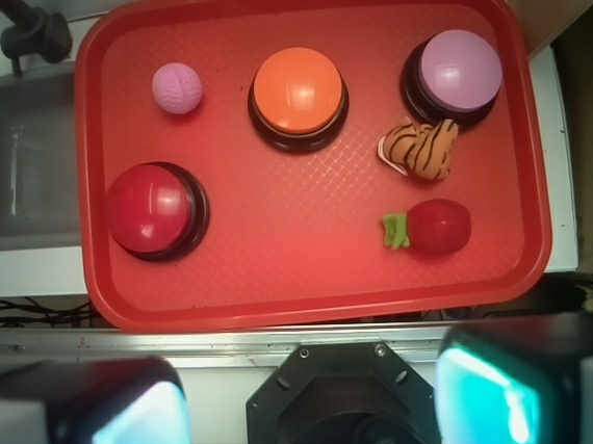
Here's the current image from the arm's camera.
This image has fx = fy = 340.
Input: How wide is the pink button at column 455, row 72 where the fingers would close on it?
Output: roughly 7.2 cm
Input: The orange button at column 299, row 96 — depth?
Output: roughly 27.0 cm
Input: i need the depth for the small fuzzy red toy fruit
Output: roughly 26.7 cm
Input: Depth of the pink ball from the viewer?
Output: roughly 27.2 cm
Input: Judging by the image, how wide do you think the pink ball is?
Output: roughly 4.0 cm
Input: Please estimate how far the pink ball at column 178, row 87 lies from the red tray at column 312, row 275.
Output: roughly 19.1 cm
